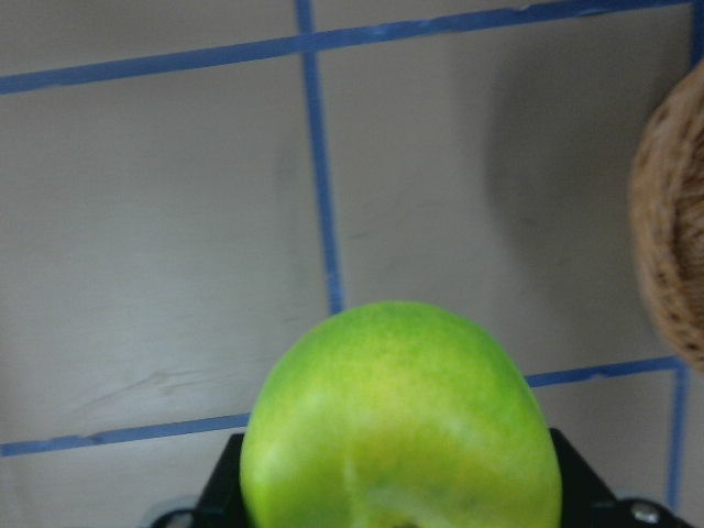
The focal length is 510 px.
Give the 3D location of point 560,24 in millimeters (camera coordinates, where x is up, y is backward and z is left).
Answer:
(142, -303, -122)

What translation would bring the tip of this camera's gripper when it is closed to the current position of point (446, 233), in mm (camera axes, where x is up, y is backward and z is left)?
(77, -172, -48)

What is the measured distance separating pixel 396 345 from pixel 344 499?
0.041 metres

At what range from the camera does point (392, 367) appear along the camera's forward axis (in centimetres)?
13.5

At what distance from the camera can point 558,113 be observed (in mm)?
316

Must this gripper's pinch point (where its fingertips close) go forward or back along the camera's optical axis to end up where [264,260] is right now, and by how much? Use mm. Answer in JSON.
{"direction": "forward", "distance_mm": 172}

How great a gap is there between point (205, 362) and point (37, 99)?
19.2 centimetres

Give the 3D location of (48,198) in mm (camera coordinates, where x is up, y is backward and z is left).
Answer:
(41, -318, 190)

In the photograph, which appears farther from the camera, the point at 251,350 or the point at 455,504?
the point at 251,350

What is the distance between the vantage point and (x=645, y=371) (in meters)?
0.362

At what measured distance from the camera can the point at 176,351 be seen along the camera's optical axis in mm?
345

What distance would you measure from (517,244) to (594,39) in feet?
0.431

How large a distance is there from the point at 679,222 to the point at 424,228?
0.148 m

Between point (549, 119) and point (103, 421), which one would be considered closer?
point (549, 119)

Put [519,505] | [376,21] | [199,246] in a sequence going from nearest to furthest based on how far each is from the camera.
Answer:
[519,505] → [376,21] → [199,246]

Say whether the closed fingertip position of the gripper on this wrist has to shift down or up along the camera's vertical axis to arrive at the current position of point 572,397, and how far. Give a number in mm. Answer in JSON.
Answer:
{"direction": "down", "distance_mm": 38}

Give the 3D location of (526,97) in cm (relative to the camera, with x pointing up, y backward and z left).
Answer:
(10.2, -31.3, -10.5)

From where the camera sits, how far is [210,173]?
317 mm

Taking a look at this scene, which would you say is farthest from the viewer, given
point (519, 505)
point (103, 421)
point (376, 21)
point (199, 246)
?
point (103, 421)

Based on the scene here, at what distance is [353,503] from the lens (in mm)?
126

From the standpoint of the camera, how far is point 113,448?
0.361 m

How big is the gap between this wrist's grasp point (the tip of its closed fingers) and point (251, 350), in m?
0.204

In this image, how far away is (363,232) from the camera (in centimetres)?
33.0

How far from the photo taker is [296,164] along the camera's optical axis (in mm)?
318

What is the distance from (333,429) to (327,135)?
0.221m

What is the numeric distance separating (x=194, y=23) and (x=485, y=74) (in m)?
0.174

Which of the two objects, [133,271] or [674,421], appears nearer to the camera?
[133,271]
